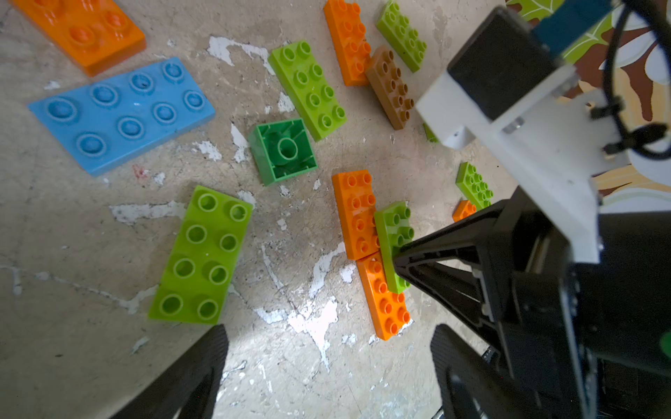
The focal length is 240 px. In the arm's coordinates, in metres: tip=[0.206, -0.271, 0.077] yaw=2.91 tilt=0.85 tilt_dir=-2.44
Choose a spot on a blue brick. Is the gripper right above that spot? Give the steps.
Blue brick: pixel (113, 118)
Where the gripper would land: (273, 307)
Error right in the image ≈ -0.085 m
Error up in the image ≈ 0.090 m
Image right, in the arm's axes = (cos(yaw), sin(yaw)) = (cos(2.91), sin(2.91)) = (-0.973, 0.230)
Image up, in the arm's axes = (-sin(yaw), cos(yaw)) = (-0.230, -0.973)
Move = error right × image right + error up × image up = -0.085 × (-0.973, 0.230) + 0.090 × (-0.230, -0.973) = (0.062, -0.107) m
Target = tip + move = (0.206, -0.271) + (0.062, -0.107) = (0.268, -0.378) m
Distance to move = √(0.062² + (-0.107)²) = 0.124 m
Lined up (within 0.02 m)? 0.124 ≥ 0.02, so no
